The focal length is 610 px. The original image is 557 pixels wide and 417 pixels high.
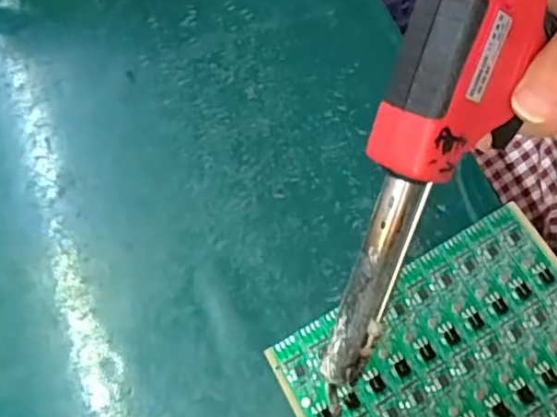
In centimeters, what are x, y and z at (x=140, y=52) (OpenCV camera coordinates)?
(-8.0, -9.4, 38.1)

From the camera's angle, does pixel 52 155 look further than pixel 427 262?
Yes

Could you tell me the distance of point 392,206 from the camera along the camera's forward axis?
0.223m

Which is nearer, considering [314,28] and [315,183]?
[315,183]

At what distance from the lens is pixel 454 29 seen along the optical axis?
19.7 centimetres

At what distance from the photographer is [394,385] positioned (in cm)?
27.8

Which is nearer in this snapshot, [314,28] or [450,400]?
[450,400]

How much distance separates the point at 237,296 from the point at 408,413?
99mm

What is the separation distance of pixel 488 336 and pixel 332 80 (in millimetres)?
166

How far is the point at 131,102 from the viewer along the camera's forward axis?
1.219ft

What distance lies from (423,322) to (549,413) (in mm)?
67

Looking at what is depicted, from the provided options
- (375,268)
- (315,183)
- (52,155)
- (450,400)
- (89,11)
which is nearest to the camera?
(375,268)

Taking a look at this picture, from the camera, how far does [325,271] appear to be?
1.008 feet

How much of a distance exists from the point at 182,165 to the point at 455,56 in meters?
0.187

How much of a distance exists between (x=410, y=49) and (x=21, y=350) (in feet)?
0.772

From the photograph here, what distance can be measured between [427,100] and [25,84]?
10.59 inches

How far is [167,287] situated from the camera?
32.0cm

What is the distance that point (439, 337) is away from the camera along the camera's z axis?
0.281m

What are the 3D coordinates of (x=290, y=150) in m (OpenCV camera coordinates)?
(0.008, -0.032, 0.338)

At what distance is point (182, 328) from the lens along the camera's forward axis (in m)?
0.311

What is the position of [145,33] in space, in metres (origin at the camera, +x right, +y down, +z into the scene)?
(-0.078, -0.107, 0.386)

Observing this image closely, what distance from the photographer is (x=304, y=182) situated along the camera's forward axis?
1.078 ft

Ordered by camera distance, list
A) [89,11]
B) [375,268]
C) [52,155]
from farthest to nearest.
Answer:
[89,11]
[52,155]
[375,268]
